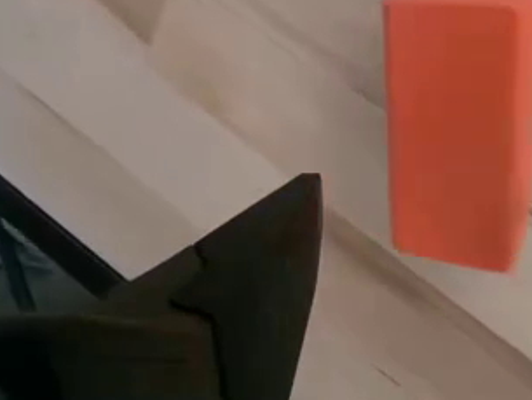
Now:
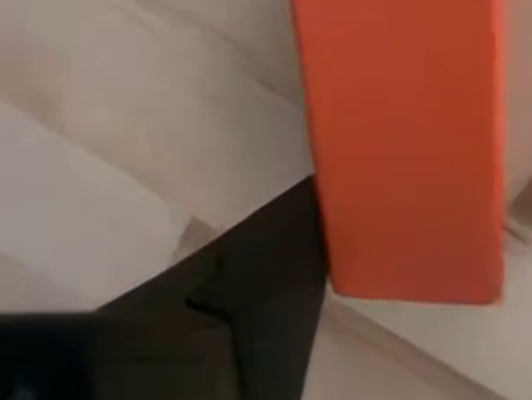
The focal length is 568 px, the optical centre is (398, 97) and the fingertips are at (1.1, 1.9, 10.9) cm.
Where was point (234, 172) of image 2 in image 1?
[336, 158]
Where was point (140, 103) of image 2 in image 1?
[279, 106]
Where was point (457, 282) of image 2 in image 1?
[481, 252]
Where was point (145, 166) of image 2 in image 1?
[276, 151]
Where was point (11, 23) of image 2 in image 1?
[203, 46]
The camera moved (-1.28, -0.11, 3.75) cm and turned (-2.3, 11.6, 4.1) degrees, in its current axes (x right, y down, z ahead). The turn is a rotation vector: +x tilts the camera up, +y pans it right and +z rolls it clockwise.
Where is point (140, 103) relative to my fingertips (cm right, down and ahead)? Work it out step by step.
Match in image 1: (279, 106)
Lens distortion: small, but the parallax is too slight for a reliable depth
Depth by eye: about 12.4 cm
Right of the camera = (x - centre x) * depth / focal length = (140 - 398) * 12.4 / 568 = -5.6 cm
Down from the camera = (y - centre y) * depth / focal length = (103 - 97) * 12.4 / 568 = 0.1 cm
From the fingertips = (right, down, depth) - fingertips = (-5.6, 0.1, 12.4) - (1.1, 1.9, 10.9) = (-6.7, -1.8, 1.5) cm
Between the fingers? no
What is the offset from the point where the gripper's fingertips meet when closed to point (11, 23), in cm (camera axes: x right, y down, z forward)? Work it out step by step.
Match in image 1: (203, 46)
Lens distortion: small
Corrected for the turn = (203, 46) rotated by (2.3, -11.6, -4.1) degrees = (57, 37)
Parallax in x = 57 - 11 = 46 px
Pixels from centre = 57 - 398 = -341 px
Depth = (focal length * move right - pixels from centre * move ahead) / parallax = (568 * (-1.28) - (-341) * 3.75) / 46 = (-727.04 - (-1278.75)) / 46 = 551.71 / 46 = 12.0 cm
Right of the camera = (x - centre x) * depth / focal length = (11 - 398) * 12.0 / 568 = -8.2 cm
Down from the camera = (y - centre y) * depth / focal length = (23 - 97) * 12.0 / 568 = -1.6 cm
From the fingertips = (right, down, depth) - fingertips = (-8.2, -1.6, 12.0) - (1.1, 1.9, 10.9) = (-9.3, -3.5, 1.1) cm
Between the fingers? no
